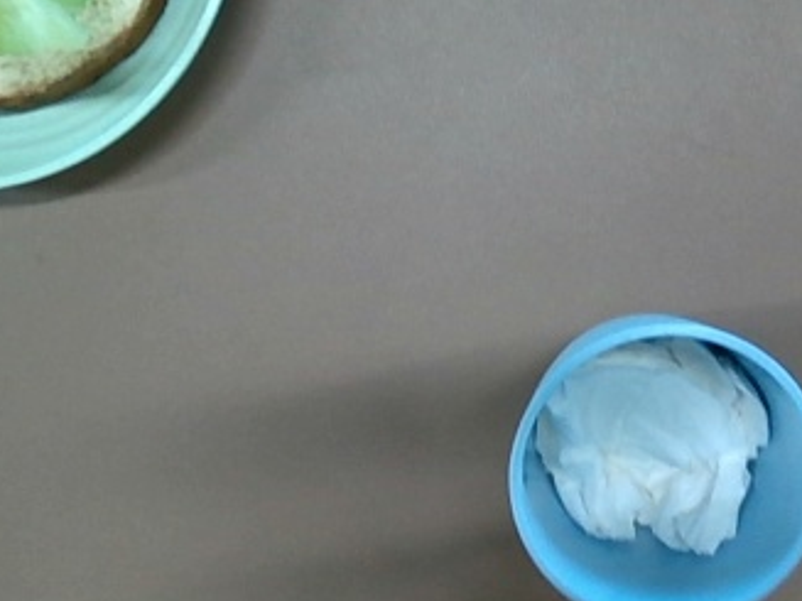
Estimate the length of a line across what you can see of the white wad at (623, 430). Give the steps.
Real size ≈ 6.5 cm
Edge pixels: (547, 403), (751, 476)
Size in pixels = √((751 − 547)² + (476 − 403)²) = 217 px
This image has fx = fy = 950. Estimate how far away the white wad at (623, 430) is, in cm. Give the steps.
Depth = focal length × real size ÷ size in pixels = 950 × 6.5 ÷ 217 = 28.5 cm
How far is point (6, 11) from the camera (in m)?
0.264
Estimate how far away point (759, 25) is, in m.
0.318
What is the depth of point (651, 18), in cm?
31.8
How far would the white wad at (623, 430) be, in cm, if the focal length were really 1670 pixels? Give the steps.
Depth = focal length × real size ÷ size in pixels = 1670 × 6.5 ÷ 217 = 50.0 cm
